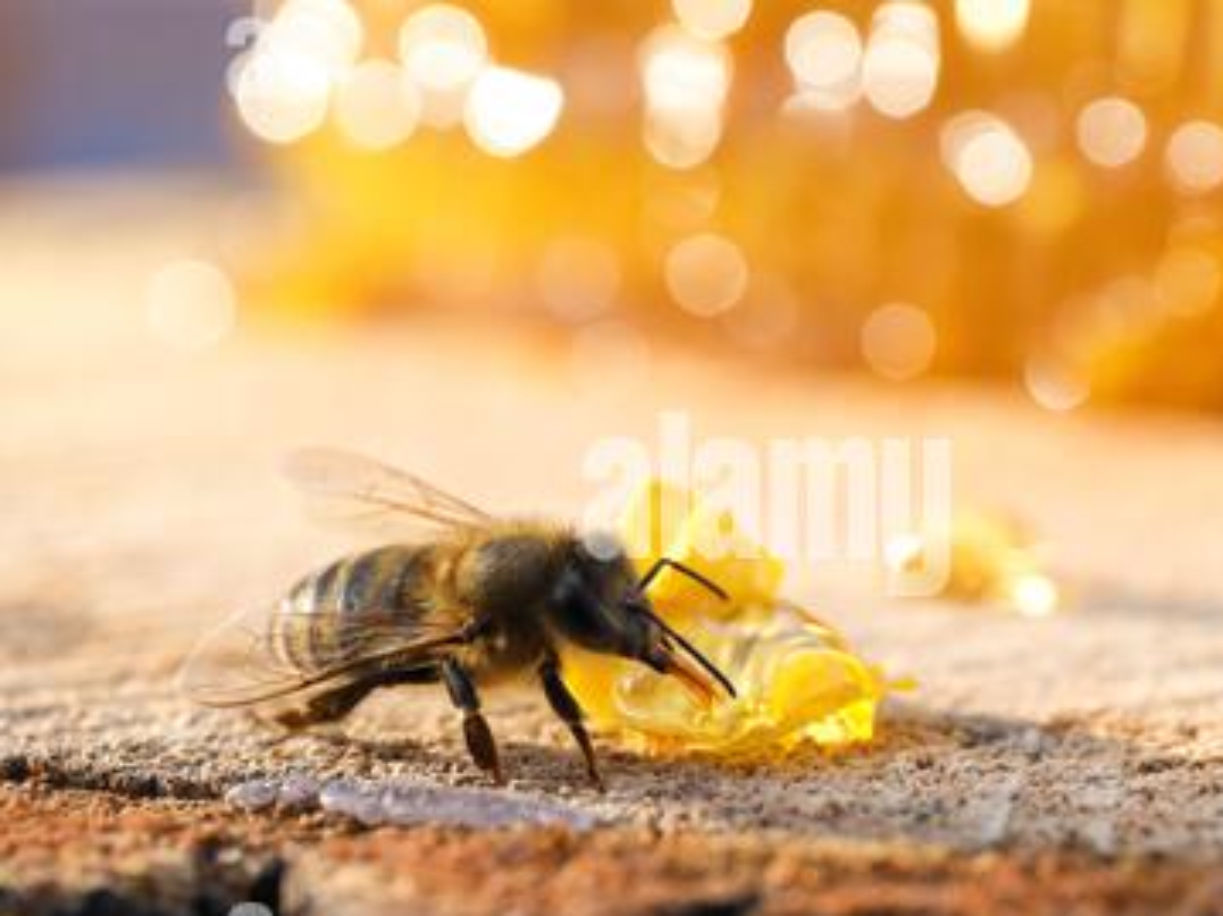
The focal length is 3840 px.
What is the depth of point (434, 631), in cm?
10.7
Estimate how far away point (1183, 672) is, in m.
0.118
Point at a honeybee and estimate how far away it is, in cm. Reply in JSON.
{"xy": [441, 614], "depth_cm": 10.8}
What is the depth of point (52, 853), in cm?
9.5
